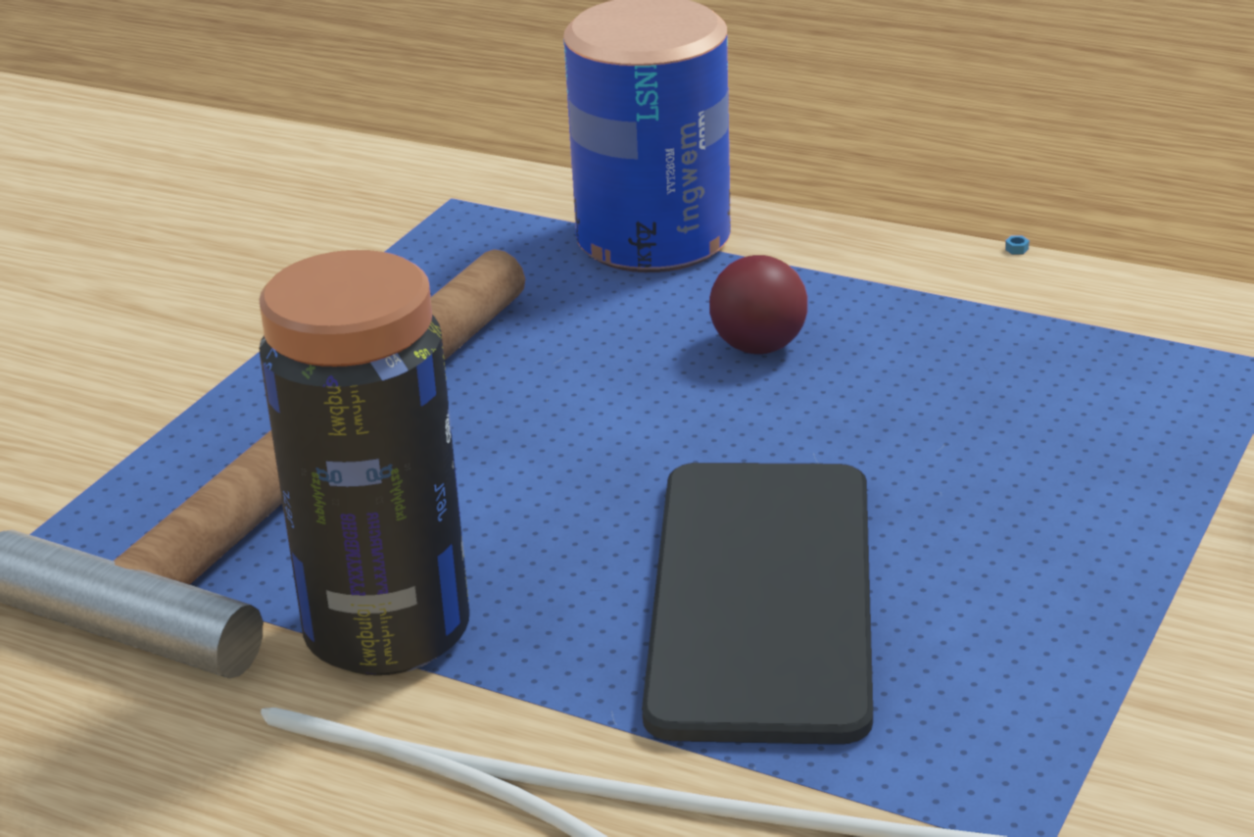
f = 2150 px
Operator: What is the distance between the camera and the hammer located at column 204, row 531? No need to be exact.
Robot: ~801 mm
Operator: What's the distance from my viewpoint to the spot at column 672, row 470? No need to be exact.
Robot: ~848 mm
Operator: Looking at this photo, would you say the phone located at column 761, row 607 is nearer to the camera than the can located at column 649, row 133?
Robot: yes
